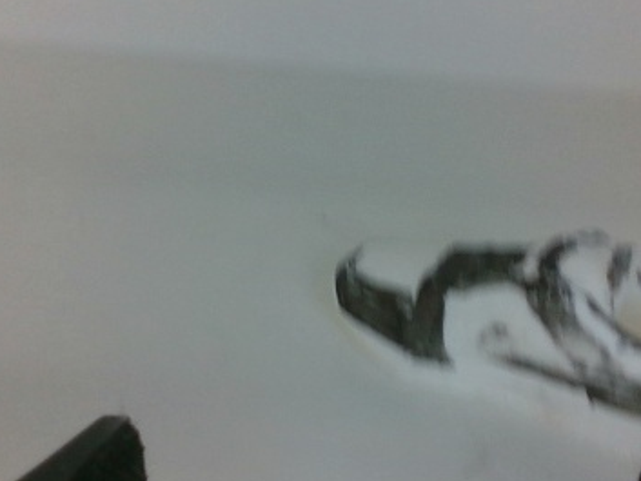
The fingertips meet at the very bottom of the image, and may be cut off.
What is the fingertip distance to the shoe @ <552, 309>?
About 18.5 centimetres
